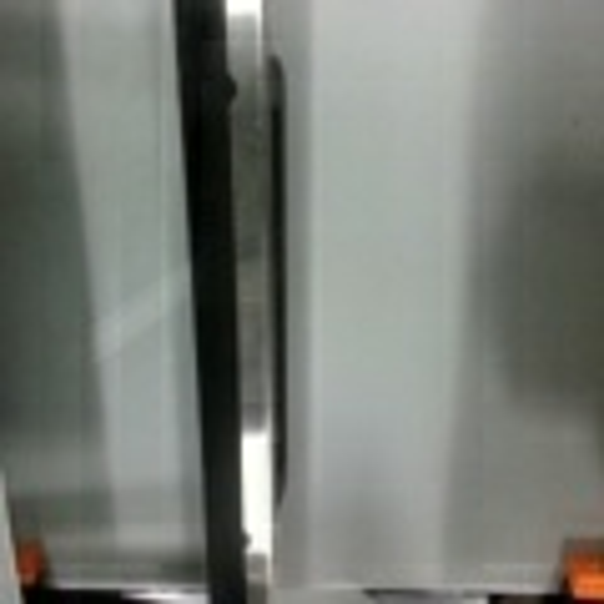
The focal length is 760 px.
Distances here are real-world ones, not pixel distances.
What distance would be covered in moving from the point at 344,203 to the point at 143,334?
106mm

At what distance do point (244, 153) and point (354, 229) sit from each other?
78 millimetres

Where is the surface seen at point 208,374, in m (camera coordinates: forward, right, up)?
(0.290, -0.045, -0.019)

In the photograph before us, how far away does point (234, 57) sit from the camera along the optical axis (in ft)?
0.800

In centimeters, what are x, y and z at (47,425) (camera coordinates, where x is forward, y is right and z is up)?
(35.2, -12.8, -4.6)

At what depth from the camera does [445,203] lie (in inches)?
12.38

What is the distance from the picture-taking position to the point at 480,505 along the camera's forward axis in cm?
36.7

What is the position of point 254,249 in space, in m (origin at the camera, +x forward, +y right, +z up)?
(0.267, -0.025, 0.027)

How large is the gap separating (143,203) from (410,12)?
13.0cm

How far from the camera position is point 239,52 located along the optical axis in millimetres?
243

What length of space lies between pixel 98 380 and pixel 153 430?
0.111 ft

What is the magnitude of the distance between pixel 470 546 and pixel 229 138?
234mm

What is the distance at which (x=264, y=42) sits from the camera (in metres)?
0.245

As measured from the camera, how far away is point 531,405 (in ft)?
1.141

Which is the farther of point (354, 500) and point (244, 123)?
point (354, 500)

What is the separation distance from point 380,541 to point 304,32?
23.6 cm

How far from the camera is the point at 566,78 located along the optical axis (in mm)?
295

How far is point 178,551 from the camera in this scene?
36.7 centimetres

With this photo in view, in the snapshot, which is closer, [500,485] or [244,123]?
[244,123]

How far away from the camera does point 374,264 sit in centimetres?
32.5
